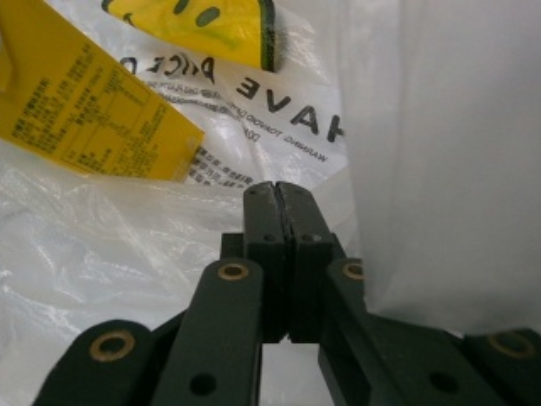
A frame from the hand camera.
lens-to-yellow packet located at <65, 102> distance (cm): 11.5
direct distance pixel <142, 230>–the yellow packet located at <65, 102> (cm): 6.0
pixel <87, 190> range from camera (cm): 15.9
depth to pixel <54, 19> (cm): 10.4
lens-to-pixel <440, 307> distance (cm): 6.2
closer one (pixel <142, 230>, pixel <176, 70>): pixel <142, 230>
